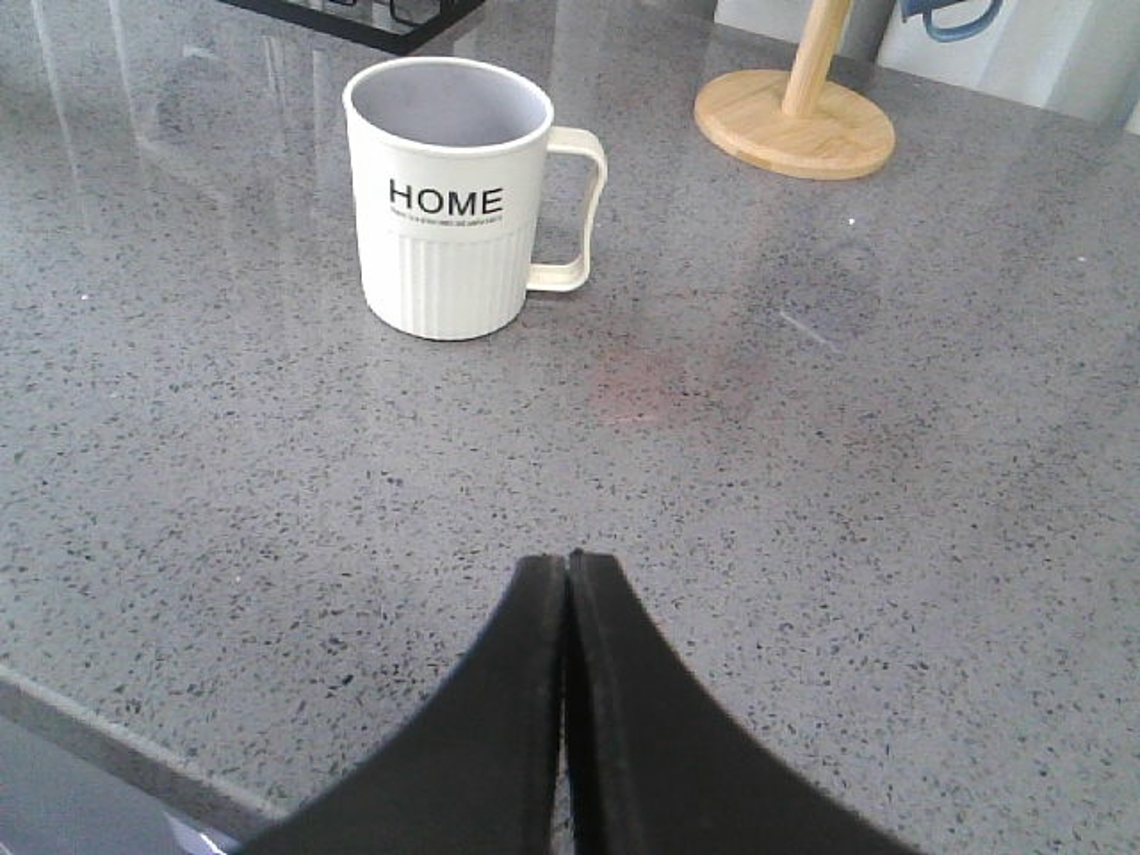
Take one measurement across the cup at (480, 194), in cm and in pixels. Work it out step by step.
Real size ≈ 12.0 cm
Edge pixels: (467, 59), (494, 330)
Size in the image = √((494 − 467)² + (330 − 59)²) = 272 px
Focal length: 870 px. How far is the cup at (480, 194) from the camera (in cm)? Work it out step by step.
Distance from the camera = focal length × real size ÷ size in the image = 870 × 12.0 ÷ 272 = 38.4 cm
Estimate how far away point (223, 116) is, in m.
0.49
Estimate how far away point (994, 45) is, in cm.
66.1
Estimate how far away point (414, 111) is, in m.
0.39
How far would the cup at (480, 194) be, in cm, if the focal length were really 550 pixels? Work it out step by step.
Distance from the camera = focal length × real size ÷ size in the image = 550 × 12.0 ÷ 272 = 24.3 cm
